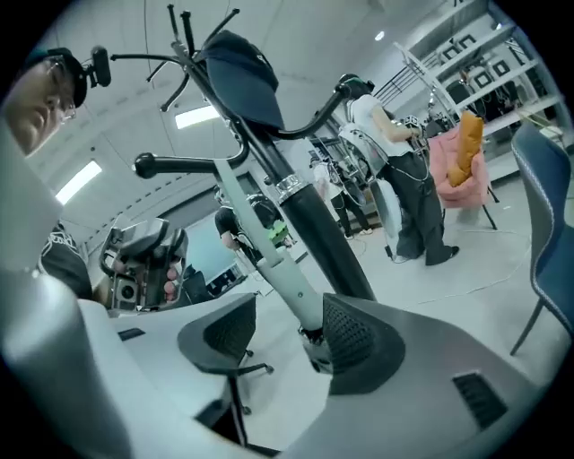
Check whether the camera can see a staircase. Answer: No
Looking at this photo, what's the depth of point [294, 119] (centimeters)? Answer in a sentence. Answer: Seen from the camera, point [294, 119] lies at a depth of 258 cm.
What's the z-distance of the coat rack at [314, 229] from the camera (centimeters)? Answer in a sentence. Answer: Relative to the camera, the coat rack at [314, 229] sits at a depth of 15 cm.
